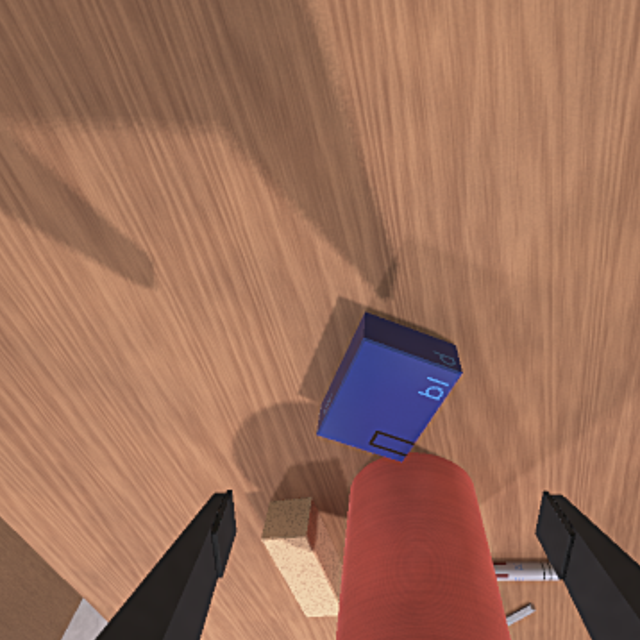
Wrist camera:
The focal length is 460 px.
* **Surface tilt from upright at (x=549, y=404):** 90°
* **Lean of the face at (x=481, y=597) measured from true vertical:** 2°
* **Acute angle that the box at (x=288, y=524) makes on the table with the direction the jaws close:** 76°
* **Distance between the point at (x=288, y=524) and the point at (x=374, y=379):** 4.0 inches
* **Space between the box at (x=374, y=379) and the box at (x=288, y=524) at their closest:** 2.3 inches
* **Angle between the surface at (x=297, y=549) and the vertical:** 90°
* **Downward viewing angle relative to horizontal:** 59°
